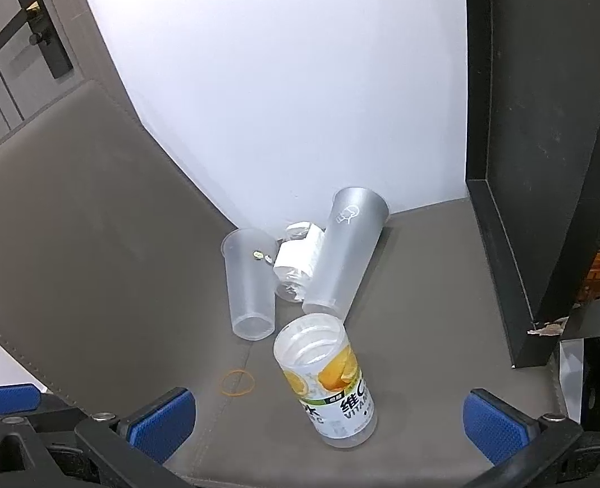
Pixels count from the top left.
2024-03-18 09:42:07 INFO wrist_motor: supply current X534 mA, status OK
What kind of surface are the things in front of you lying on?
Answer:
They are on a grey, leather-like padded surface.
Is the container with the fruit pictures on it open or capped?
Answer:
It is open at the top, with no cap on.
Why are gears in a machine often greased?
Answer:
Grease reduces friction and wear between the gear teeth.
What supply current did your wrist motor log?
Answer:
X534 mA
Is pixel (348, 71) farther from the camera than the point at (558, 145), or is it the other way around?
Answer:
Out of pixel (348, 71) and the point at (558, 145), the one further from the camera is pixel (348, 71).
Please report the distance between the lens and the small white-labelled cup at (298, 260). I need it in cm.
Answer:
In this image, the depth of the small white-labelled cup at (298, 260) is roughly 54.5 cm.
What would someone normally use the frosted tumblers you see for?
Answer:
Holding drinks
